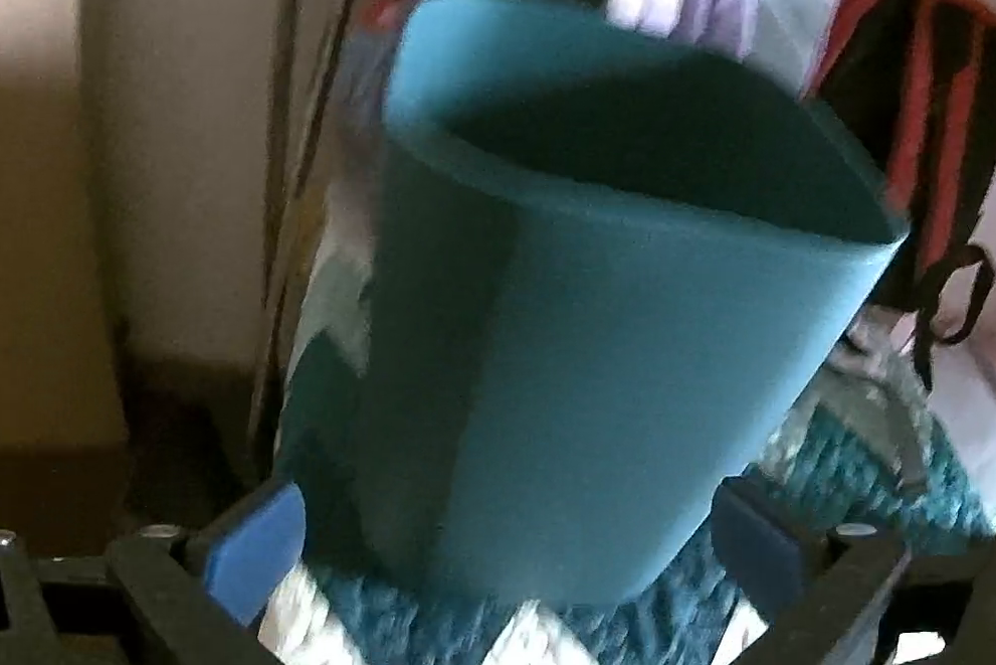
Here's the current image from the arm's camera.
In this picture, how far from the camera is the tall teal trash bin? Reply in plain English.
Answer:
It's about 24.5 cm away.
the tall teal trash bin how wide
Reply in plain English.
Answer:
Just about 19.6 cm.
